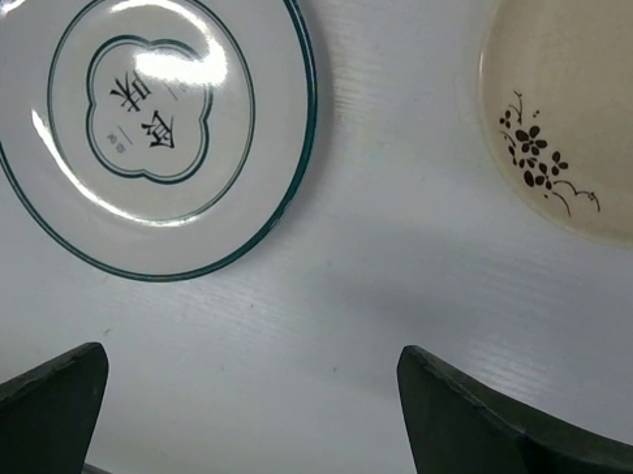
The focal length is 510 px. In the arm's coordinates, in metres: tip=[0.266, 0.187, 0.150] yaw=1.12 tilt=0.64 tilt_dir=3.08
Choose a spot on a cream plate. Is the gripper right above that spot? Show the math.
Cream plate: pixel (577, 63)
Where the gripper would land: (329, 259)
Offset right in the image ≈ 0.104 m
Offset up in the image ≈ 0.093 m
Image right, in the arm's axes = (cos(yaw), sin(yaw)) = (cos(1.12), sin(1.12)) = (0.436, 0.900)
Image up, in the arm's axes = (-sin(yaw), cos(yaw)) = (-0.900, 0.436)
Move = offset right × image right + offset up × image up = 0.104 × (0.436, 0.900) + 0.093 × (-0.900, 0.436) = (-0.038, 0.134) m
Goal = tip + move = (0.266, 0.187) + (-0.038, 0.134) = (0.228, 0.321) m
Length of the move = √((-0.038)² + 0.134²) = 0.139 m
Lined up (within 0.02 m)? 0.139 ≥ 0.02, so no
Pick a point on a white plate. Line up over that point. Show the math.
White plate: pixel (151, 108)
Where the gripper would land: (329, 259)
Offset right in the image ≈ -0.092 m
Offset up in the image ≈ 0.077 m
Image right, in the arm's axes = (cos(yaw), sin(yaw)) = (cos(1.12), sin(1.12)) = (0.436, 0.900)
Image up, in the arm's axes = (-sin(yaw), cos(yaw)) = (-0.900, 0.436)
Move = offset right × image right + offset up × image up = -0.092 × (0.436, 0.900) + 0.077 × (-0.900, 0.436) = (-0.109, -0.049) m
Goal = tip + move = (0.266, 0.187) + (-0.109, -0.049) = (0.157, 0.138) m
Length of the move = √((-0.109)² + (-0.049)²) = 0.120 m
Lined up to begin with (within 0.02 m)? 0.120 ≥ 0.02, so no
